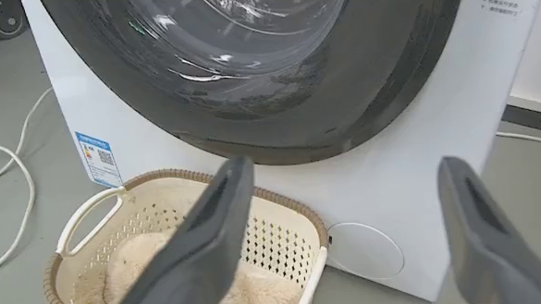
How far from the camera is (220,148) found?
0.557m

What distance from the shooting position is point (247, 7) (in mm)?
513

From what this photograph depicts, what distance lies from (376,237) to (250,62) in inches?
10.75

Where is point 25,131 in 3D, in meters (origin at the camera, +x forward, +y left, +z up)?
(1.019, 0.510, 0.044)

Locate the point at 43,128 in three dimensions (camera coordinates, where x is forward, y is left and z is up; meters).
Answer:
(1.020, 0.473, 0.050)

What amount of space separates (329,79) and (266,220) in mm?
270

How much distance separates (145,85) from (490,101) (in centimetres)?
38.8

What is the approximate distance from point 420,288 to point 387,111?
0.323m

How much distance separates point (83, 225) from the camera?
2.542ft

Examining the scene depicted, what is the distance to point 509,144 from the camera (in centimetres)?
91.8

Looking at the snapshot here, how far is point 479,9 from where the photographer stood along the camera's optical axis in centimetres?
35.5

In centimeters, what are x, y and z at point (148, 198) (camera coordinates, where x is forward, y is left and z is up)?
(66.6, 16.9, -6.4)

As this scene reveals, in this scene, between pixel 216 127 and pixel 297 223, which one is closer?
pixel 216 127

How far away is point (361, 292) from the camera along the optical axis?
2.201 feet

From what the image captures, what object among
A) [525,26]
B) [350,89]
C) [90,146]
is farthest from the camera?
[90,146]

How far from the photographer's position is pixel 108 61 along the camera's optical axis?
567 mm

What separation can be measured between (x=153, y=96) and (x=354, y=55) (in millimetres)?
271

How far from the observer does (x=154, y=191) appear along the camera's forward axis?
666 mm

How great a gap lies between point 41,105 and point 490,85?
3.285 ft

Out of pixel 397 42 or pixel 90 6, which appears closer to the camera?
pixel 397 42

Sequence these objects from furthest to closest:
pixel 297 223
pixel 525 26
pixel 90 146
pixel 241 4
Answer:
1. pixel 90 146
2. pixel 297 223
3. pixel 241 4
4. pixel 525 26

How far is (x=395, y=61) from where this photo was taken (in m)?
0.374

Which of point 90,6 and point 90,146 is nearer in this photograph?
point 90,6
